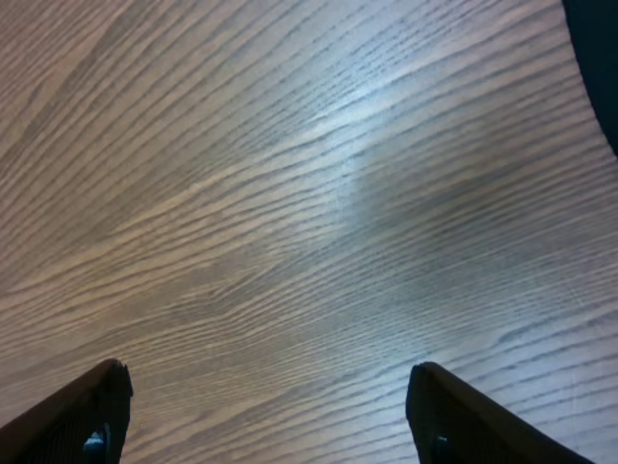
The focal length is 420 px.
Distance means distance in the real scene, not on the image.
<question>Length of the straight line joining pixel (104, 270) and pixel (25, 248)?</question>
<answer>approx. 3 inches</answer>
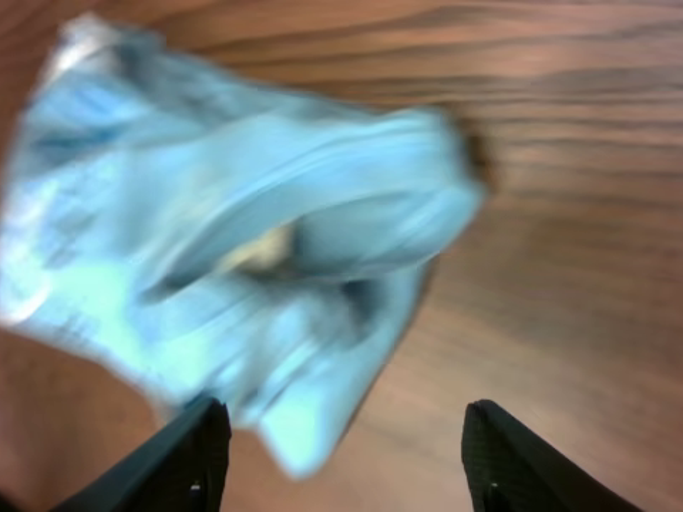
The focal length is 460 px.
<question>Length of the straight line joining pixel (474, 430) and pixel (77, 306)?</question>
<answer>approx. 7 inches</answer>
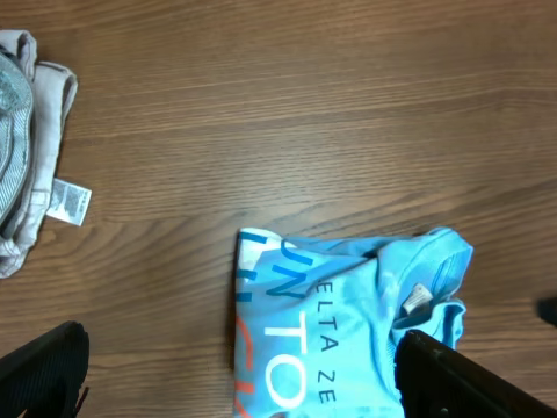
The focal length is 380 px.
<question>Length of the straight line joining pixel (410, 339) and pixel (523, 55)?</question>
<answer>approx. 19 inches</answer>
